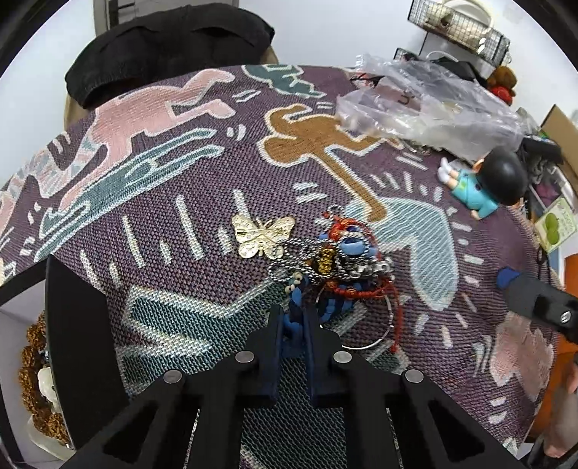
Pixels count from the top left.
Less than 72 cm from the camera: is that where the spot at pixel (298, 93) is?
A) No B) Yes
B)
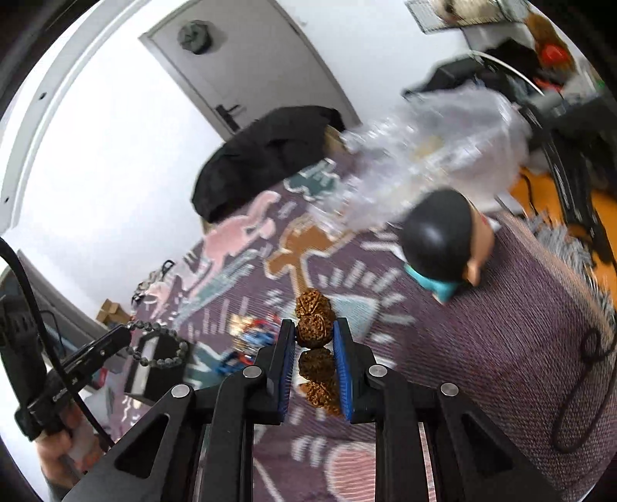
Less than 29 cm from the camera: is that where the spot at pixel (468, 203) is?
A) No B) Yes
B)
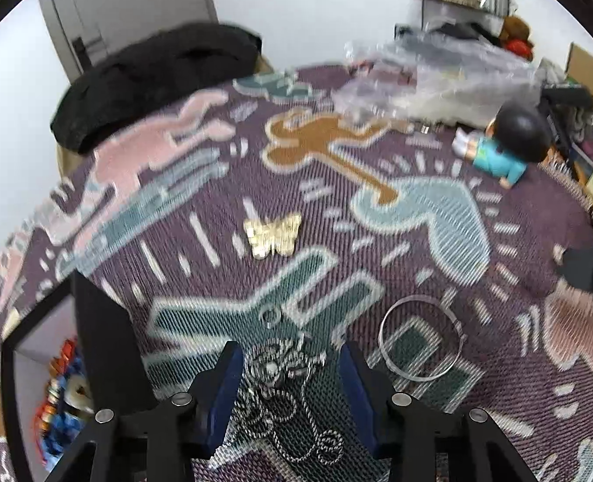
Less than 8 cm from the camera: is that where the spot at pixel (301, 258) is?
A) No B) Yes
A)
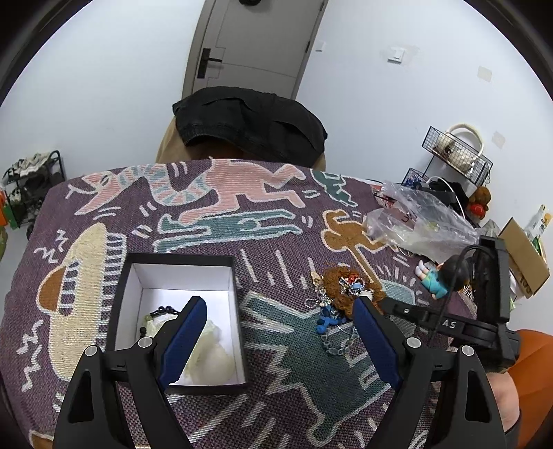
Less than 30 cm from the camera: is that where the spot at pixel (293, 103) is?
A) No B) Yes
A)
